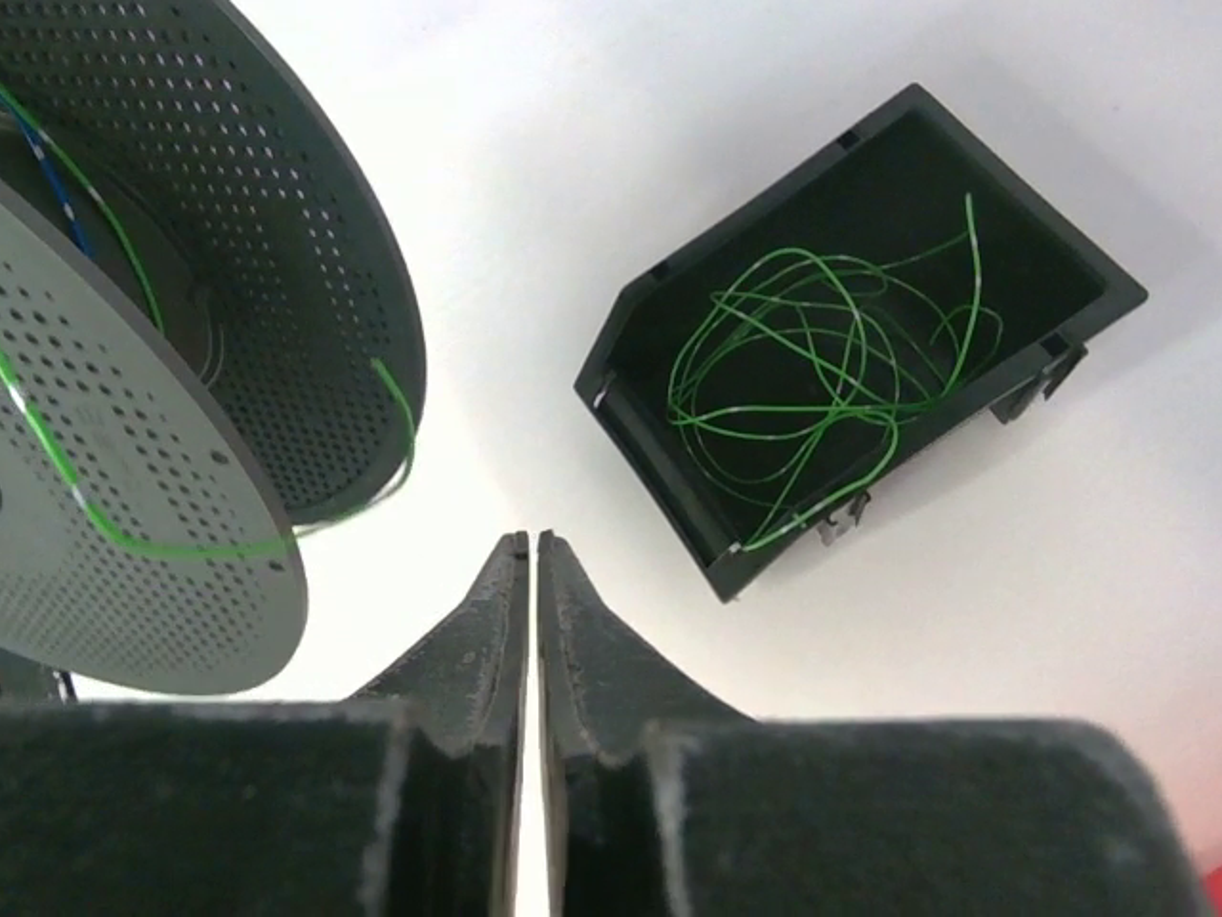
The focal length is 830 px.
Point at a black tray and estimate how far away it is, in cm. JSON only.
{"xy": [869, 201], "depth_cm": 35.5}
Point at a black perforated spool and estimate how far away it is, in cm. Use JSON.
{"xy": [167, 625], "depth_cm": 18.9}
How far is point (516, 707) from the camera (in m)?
0.078
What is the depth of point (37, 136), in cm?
17.6
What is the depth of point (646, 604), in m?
0.375
